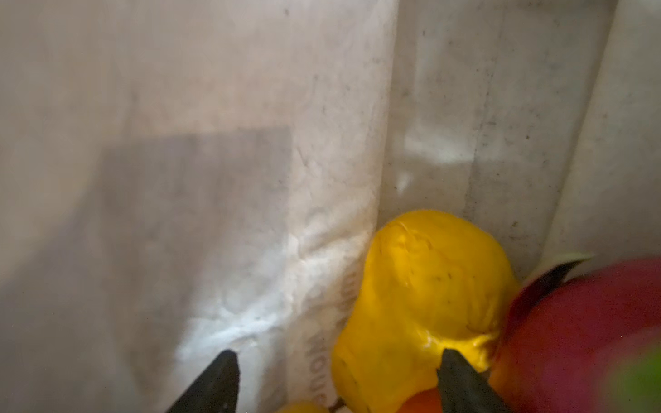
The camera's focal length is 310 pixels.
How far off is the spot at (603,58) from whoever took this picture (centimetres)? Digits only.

11.9

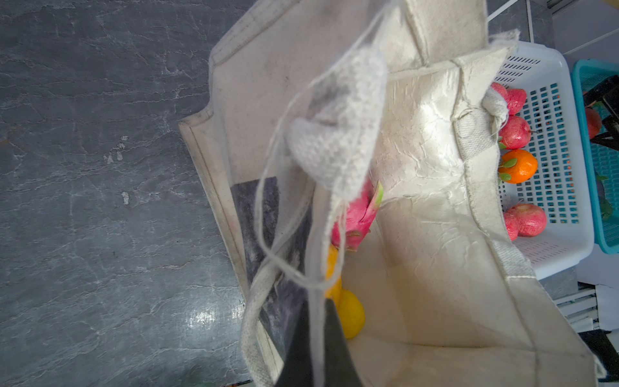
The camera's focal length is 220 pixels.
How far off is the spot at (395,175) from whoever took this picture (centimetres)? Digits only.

27.9

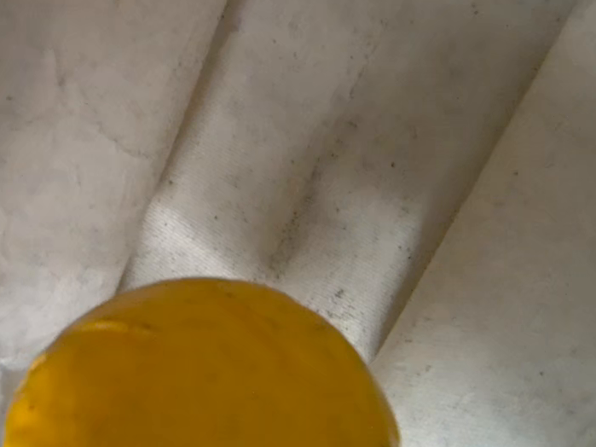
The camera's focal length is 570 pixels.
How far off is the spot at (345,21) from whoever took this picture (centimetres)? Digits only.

16.9

